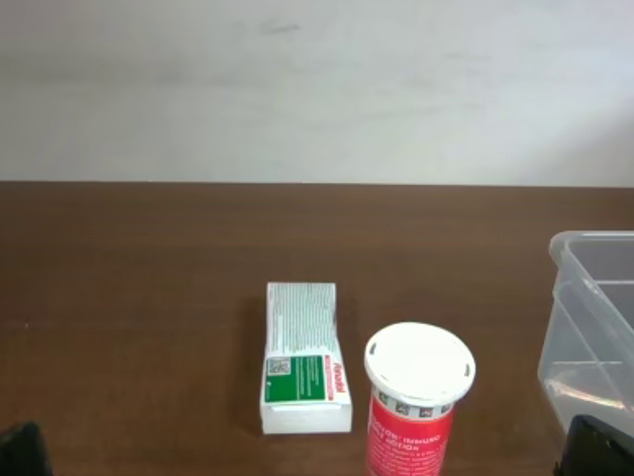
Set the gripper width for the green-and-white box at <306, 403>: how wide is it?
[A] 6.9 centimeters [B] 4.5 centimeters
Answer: B
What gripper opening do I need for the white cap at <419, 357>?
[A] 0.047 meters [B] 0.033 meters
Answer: B
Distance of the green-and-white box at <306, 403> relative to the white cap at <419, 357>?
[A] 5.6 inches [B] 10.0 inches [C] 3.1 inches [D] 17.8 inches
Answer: A
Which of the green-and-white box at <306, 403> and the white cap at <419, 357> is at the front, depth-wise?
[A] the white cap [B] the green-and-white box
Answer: A
